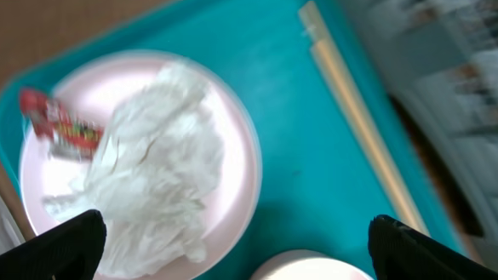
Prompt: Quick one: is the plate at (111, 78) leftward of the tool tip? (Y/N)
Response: Y

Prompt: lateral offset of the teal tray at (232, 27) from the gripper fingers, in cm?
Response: left: 0.5 cm

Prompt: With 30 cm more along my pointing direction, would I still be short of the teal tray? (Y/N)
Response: N

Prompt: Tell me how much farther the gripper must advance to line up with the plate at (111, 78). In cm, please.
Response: 16.5 cm

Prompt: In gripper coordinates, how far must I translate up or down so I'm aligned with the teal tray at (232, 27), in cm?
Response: up: 4.2 cm

